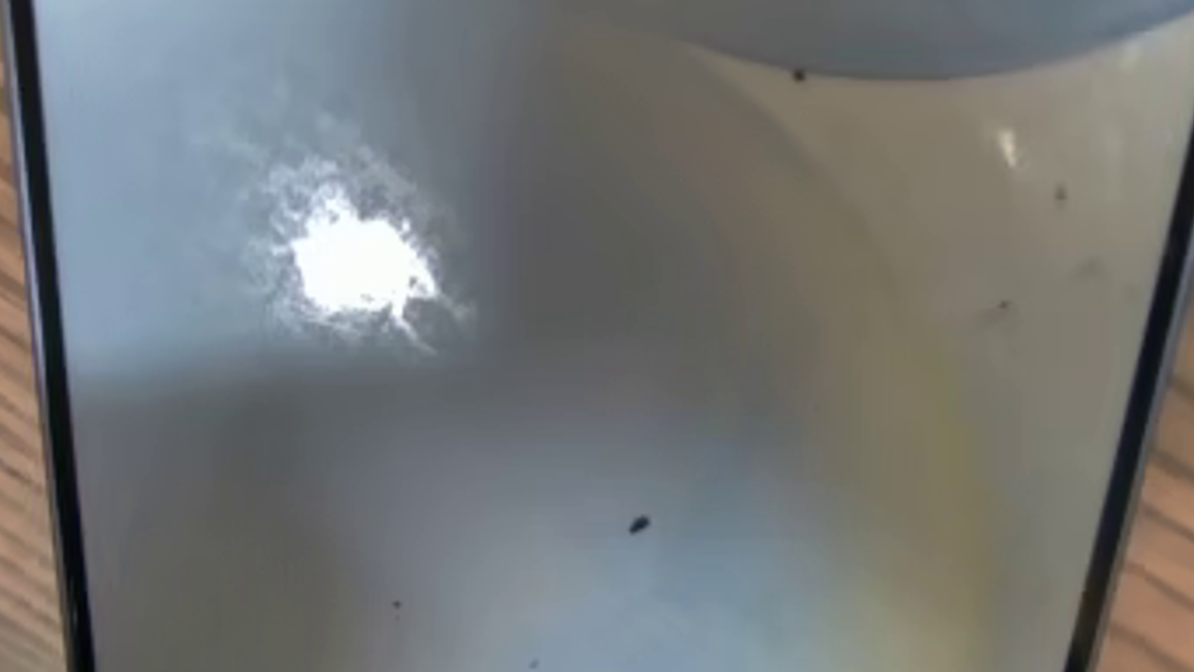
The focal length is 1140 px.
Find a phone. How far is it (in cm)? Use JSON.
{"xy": [621, 145], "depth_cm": 7.4}
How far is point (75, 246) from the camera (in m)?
0.076
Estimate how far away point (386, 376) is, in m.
0.079
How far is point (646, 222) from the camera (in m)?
0.075
